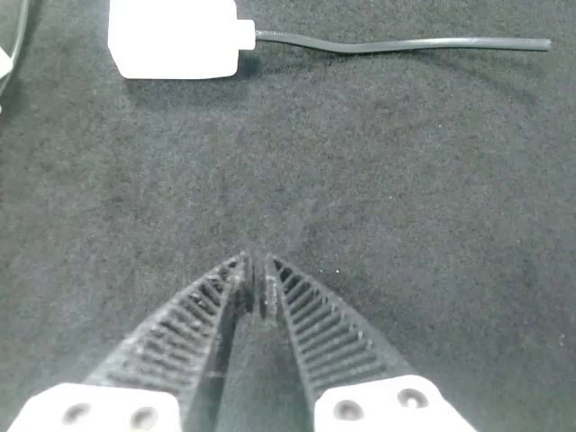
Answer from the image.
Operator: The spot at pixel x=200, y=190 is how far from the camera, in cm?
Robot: I'd say 16 centimeters.
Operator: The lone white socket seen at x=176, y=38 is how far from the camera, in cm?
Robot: I'd say 15 centimeters.
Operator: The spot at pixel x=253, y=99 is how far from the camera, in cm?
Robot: I'd say 18 centimeters.
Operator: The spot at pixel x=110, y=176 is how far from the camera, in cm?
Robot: I'd say 16 centimeters.
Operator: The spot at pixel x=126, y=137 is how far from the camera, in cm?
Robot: I'd say 17 centimeters.
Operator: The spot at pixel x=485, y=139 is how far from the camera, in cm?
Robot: I'd say 18 centimeters.
